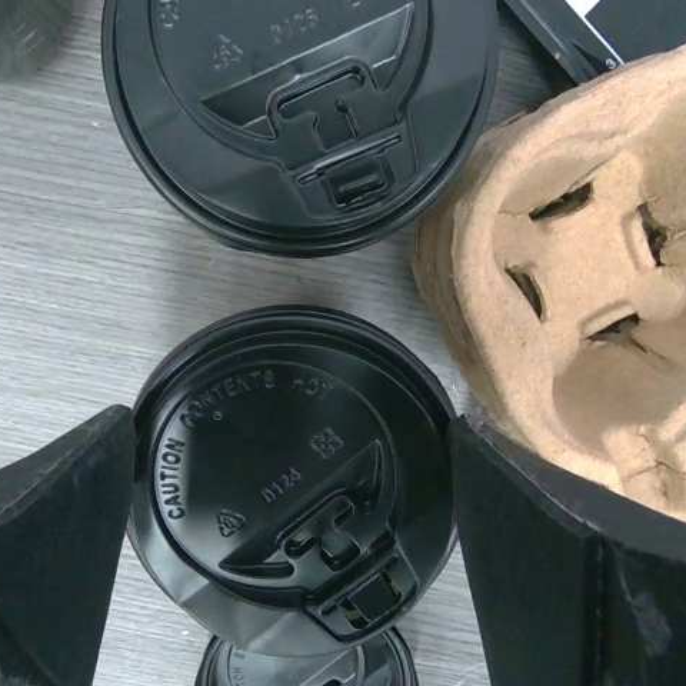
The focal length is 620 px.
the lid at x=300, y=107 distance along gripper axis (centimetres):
4.3
